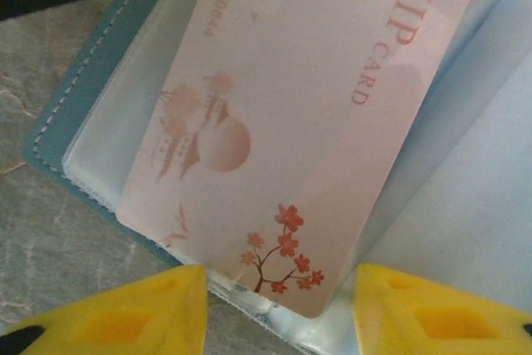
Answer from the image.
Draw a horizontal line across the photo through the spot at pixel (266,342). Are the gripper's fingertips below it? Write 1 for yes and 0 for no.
0
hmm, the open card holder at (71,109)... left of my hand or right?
left
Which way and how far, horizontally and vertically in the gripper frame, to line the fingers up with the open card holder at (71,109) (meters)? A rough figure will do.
left: 0.05 meters, up: 0.03 meters
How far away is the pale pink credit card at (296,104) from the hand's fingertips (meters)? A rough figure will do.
0.04 meters
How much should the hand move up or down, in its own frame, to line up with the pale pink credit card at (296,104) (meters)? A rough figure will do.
up: 0.04 meters
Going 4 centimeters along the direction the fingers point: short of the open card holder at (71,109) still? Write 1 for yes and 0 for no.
0
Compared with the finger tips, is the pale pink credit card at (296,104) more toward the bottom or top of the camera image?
top
